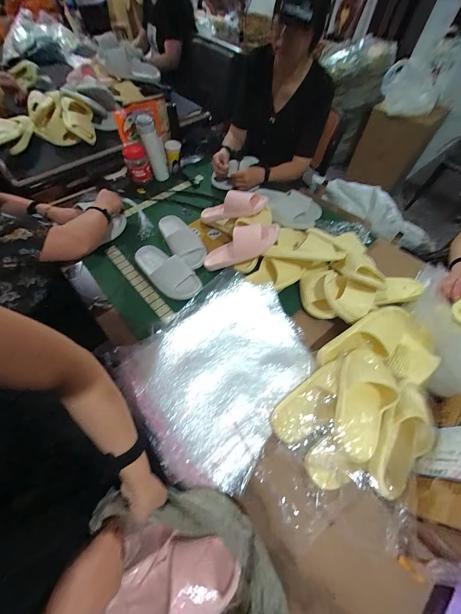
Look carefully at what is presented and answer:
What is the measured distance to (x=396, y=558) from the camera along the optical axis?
415mm

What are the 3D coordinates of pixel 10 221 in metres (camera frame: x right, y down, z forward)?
(-0.506, -0.198, 0.526)

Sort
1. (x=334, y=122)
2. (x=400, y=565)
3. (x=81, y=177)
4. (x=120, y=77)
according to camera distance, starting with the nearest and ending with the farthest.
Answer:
(x=400, y=565)
(x=81, y=177)
(x=120, y=77)
(x=334, y=122)

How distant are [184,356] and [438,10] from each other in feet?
7.726

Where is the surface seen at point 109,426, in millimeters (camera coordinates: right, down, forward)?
(-176, 175, 334)

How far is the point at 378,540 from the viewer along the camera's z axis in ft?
1.395

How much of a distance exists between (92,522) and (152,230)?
30.73 inches

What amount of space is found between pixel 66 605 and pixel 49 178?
117.1 centimetres

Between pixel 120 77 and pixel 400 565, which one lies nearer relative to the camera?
pixel 400 565

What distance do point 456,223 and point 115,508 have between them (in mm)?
2359

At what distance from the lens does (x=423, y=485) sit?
41.0 centimetres

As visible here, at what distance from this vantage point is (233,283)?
650mm

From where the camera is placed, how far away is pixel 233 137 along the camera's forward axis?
3.568 feet

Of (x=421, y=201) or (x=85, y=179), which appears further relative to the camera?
(x=421, y=201)

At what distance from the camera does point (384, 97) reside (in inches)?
68.05

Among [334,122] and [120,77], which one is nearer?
[120,77]

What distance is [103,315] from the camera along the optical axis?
67.5cm

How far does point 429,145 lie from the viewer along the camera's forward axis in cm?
178.0

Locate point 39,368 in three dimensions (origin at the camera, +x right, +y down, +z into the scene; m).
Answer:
(-0.228, 0.073, 0.273)

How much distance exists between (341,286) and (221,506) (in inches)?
21.68

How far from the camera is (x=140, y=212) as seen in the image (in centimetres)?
87.3

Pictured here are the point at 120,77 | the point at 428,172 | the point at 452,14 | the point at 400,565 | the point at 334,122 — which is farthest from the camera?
the point at 428,172

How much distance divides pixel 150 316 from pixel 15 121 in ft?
3.104
